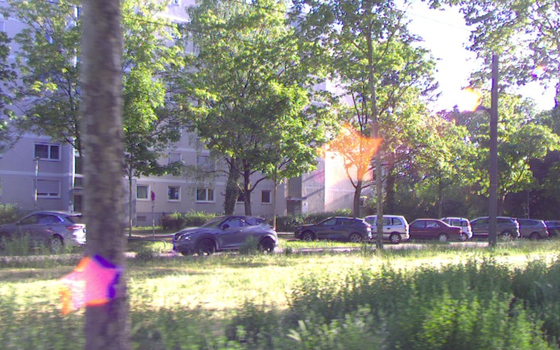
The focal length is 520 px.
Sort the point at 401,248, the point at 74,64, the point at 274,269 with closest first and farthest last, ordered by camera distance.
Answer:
the point at 74,64 → the point at 274,269 → the point at 401,248

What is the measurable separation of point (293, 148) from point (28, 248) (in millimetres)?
17135

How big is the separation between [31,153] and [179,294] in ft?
115

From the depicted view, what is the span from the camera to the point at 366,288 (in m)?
5.76

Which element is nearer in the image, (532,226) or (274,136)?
(274,136)

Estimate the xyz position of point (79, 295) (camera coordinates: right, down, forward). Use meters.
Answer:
(-3.02, 1.74, 7.55)

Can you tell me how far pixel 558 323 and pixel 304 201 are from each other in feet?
151

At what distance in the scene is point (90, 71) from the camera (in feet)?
9.25

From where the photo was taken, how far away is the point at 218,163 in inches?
1878

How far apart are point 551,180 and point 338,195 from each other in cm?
1990

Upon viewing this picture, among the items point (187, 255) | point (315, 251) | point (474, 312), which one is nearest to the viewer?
point (474, 312)

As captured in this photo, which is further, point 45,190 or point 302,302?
point 45,190

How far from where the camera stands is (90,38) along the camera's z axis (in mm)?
2818

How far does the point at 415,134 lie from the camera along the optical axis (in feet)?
128

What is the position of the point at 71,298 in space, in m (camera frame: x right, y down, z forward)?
(-3.03, 1.72, 7.25)

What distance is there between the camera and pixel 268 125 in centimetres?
2792

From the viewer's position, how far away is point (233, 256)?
13.8 m

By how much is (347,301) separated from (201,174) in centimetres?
3547

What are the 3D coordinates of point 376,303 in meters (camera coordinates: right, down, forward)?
(1.02, 1.32, 5.55)

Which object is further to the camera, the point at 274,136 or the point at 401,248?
the point at 274,136

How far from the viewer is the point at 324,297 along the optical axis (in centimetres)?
564

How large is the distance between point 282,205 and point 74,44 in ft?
154

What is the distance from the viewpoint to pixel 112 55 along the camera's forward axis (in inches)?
116
